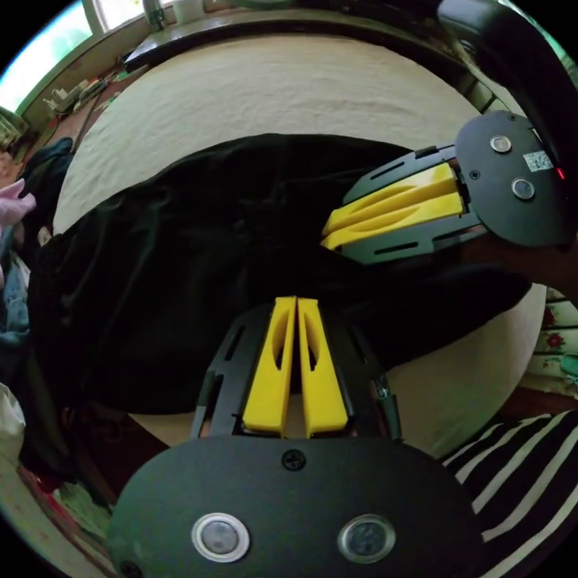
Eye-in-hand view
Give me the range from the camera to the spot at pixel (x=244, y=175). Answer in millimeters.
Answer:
226
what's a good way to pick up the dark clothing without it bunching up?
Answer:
pinch two edges and lift slowly
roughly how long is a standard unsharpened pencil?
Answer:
it's about 19 centimetres, or seven and a half inches, long.
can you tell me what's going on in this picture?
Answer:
two grippers with yellow fingers are over a dark garment spread on a pale round surface, with more fabric lying around the edges.
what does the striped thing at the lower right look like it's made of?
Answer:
it looks like it's made of soft fabric.
